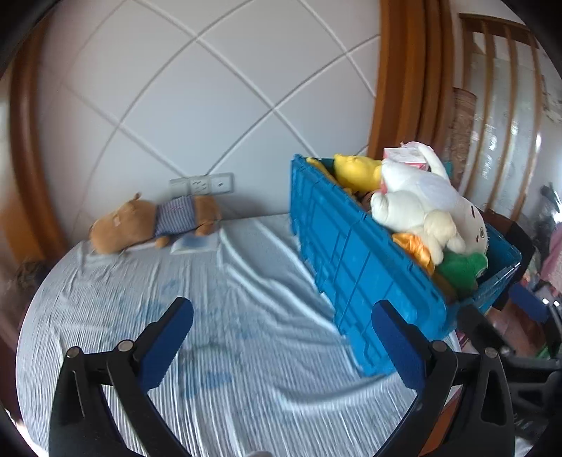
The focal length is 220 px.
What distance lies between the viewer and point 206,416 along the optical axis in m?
0.28

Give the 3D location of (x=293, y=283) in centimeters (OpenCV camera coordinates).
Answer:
(3.6, 12.8, 59.3)

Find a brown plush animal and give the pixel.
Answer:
(141, 225)

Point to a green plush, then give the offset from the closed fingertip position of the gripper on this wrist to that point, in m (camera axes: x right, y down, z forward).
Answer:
(464, 269), offset (0.260, 0.010, 0.090)

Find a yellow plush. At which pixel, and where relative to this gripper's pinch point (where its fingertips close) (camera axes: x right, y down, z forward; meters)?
(355, 171), offset (0.196, -0.208, 0.392)

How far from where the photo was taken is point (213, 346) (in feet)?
1.38

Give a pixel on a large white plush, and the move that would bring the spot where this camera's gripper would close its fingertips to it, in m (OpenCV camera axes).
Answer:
(422, 200), offset (0.197, -0.085, 0.120)

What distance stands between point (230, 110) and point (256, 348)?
74.9 cm

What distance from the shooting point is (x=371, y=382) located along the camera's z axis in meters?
0.35

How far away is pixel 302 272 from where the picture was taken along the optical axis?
62.9 centimetres

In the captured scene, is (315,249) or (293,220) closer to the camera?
(315,249)

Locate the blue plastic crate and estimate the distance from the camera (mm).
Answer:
(351, 253), 326 mm

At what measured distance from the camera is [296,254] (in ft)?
2.28

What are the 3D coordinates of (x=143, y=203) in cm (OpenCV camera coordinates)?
(-47.0, -11.7, 63.0)

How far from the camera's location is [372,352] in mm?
277

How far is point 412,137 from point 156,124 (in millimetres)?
1053

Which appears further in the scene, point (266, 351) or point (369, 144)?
point (369, 144)

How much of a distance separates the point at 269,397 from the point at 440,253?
383 millimetres

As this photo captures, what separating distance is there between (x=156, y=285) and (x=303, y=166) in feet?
1.73

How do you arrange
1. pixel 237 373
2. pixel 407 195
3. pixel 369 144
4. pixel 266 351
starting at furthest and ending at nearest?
pixel 369 144 → pixel 266 351 → pixel 237 373 → pixel 407 195

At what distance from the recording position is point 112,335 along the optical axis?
0.38 metres

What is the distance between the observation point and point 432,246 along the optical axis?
0.21 meters

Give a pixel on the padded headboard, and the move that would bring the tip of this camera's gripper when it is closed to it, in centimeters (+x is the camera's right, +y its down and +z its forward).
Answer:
[197, 116], offset (-29.5, -46.4, 51.0)
